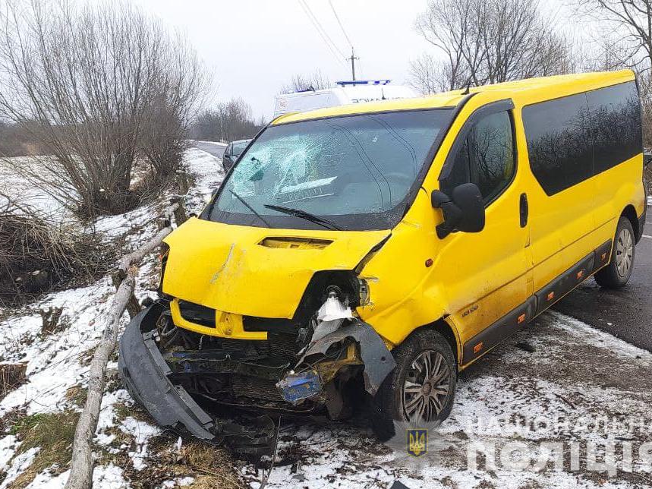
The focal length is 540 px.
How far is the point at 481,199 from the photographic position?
3.35 meters

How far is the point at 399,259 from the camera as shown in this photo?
120 inches

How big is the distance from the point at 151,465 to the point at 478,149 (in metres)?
2.92

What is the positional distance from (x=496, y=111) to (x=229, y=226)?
6.91 ft

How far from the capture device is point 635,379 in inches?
154

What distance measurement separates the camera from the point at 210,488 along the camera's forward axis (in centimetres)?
294

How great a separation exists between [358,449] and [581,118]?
350 centimetres

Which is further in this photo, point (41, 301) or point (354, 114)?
point (41, 301)

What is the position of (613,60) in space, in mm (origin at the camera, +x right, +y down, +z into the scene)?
(9958, -6375, 18833)

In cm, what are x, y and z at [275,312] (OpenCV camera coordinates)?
(-28, 37, 293)

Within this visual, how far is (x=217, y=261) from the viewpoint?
3.25 metres

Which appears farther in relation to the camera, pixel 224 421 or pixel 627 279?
pixel 627 279

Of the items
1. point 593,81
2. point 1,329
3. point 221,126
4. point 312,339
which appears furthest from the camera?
point 221,126

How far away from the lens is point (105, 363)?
417 cm

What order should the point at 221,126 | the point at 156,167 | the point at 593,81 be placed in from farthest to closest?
1. the point at 221,126
2. the point at 156,167
3. the point at 593,81

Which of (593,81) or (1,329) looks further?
(1,329)

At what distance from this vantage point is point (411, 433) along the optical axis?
324 centimetres

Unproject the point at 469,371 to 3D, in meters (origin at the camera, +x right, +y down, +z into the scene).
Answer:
(1.11, 0.99, 4.20)

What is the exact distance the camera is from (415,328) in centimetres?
313

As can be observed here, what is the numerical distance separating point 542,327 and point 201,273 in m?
3.32

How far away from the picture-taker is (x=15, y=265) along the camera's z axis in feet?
29.9

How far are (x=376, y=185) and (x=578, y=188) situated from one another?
2.13 meters

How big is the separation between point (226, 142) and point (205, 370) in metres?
56.5
